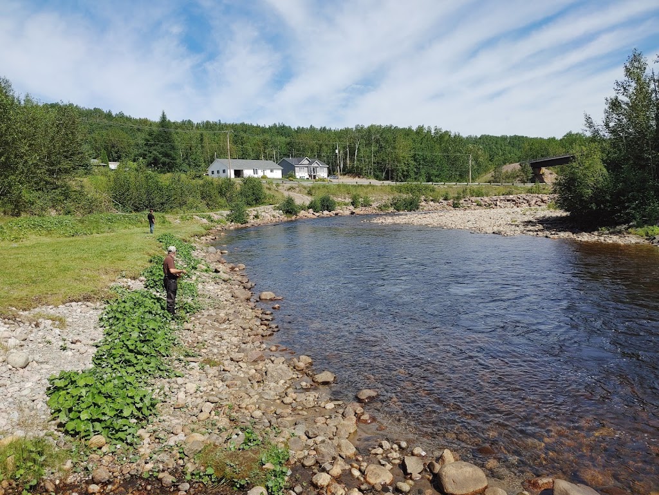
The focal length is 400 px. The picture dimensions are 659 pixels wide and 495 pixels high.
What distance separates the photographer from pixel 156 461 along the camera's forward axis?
8.36 m

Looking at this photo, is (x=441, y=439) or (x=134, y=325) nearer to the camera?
(x=441, y=439)

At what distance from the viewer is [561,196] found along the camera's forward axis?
47469mm

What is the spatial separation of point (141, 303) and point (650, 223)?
45137mm

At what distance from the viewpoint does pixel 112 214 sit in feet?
144

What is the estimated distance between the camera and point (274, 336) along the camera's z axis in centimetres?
1680

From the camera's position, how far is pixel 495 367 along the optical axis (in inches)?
526

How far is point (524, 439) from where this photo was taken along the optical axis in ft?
31.8

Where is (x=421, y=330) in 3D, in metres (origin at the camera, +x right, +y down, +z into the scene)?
(3.82, 3.45, 16.83)

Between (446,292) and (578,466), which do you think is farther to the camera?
(446,292)

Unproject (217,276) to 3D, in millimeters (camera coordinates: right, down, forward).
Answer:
(-6935, 1779, 25062)

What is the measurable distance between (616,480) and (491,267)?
825 inches

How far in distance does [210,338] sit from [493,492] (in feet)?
35.9

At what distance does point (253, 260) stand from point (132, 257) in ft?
34.4

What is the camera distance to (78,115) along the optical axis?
56.8m

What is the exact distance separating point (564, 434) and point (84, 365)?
12.7 meters

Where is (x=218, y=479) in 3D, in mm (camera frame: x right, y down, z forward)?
(-2203, 4591, 8008)

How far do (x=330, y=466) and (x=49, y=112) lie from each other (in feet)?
202

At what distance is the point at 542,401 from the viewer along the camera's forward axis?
11.3 m

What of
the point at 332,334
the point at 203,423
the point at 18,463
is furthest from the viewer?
the point at 332,334

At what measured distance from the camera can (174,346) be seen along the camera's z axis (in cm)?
1362

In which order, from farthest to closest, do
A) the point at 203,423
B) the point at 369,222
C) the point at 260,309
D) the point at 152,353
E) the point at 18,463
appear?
1. the point at 369,222
2. the point at 260,309
3. the point at 152,353
4. the point at 203,423
5. the point at 18,463

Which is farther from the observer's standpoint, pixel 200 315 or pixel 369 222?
pixel 369 222
